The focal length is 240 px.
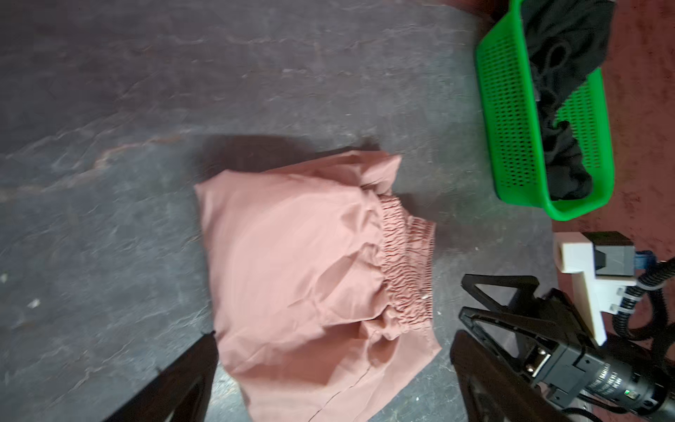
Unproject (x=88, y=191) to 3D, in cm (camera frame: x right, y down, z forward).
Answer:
(-23.4, -1.6, 22.5)

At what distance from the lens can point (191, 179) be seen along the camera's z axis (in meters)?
0.261

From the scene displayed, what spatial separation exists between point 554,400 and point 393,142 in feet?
1.072

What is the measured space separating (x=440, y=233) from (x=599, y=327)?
0.214 m

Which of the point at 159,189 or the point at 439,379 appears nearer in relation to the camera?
the point at 159,189

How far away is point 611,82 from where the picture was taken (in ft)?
1.682

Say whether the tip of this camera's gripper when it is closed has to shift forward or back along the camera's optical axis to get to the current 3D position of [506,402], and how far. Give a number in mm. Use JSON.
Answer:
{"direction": "back", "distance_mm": 28}

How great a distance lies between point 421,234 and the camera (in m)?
0.316

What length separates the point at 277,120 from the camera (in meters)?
0.305

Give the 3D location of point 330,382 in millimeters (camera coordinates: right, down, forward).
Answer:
(-4, 171, 251)

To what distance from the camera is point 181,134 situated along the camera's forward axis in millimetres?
260

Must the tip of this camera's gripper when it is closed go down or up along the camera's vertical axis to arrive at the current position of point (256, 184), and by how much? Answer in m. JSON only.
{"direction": "up", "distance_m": 0.073}

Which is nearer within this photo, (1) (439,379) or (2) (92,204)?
(2) (92,204)

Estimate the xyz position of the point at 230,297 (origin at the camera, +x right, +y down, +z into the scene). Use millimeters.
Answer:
(-103, 81, 234)

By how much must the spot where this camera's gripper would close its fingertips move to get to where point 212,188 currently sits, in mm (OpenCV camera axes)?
(-113, -69, 126)

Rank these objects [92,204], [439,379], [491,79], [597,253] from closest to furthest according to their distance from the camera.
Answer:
[597,253], [92,204], [439,379], [491,79]

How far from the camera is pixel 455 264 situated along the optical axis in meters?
0.422

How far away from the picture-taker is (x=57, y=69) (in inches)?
8.71

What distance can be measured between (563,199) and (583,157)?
0.127 meters

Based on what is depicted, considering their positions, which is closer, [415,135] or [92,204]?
[92,204]

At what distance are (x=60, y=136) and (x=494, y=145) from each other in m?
0.617

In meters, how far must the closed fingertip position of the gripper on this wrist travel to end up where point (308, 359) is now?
0.205

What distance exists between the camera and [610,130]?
1.569ft

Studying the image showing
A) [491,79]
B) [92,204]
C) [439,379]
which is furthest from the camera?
[491,79]

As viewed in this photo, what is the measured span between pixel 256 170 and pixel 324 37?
206 mm

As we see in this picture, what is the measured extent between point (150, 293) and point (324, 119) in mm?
277

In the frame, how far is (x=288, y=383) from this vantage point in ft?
0.800
